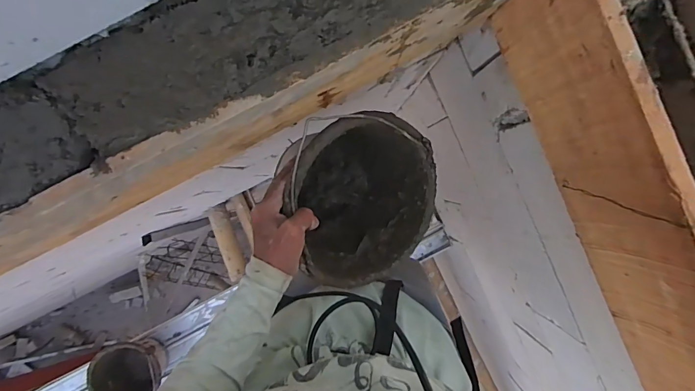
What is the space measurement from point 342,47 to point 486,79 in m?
0.34

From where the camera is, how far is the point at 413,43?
0.41m

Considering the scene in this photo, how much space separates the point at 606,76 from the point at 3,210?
0.57 meters

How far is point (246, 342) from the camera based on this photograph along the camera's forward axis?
1.389ft

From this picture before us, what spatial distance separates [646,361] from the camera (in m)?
0.49

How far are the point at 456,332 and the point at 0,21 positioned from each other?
2.375 ft

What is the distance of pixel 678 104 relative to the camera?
413 millimetres

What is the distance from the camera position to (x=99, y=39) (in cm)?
34.8

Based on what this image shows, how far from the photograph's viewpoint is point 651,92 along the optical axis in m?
0.33

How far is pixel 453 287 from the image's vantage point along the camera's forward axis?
1688mm

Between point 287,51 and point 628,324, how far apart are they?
0.53 meters

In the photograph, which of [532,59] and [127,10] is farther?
[532,59]

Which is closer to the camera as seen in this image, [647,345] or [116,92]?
[116,92]

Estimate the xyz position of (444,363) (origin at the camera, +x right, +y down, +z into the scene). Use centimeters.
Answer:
(13.1, 22.7, 51.9)

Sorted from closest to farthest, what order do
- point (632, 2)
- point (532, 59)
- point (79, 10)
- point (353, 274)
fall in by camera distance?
point (79, 10) → point (632, 2) → point (532, 59) → point (353, 274)

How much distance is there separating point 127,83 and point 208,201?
107.9cm

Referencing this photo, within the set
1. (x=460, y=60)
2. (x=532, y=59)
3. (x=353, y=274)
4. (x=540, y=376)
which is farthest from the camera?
(x=540, y=376)

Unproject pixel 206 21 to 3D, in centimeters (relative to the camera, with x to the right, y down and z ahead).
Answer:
(-13.0, -15.9, 35.2)

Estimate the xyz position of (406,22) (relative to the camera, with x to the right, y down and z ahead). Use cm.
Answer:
(5.5, -16.1, 35.9)

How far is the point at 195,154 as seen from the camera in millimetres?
389

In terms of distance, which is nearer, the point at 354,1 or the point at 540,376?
the point at 354,1

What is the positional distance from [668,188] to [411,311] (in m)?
0.34

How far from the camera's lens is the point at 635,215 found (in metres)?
0.40
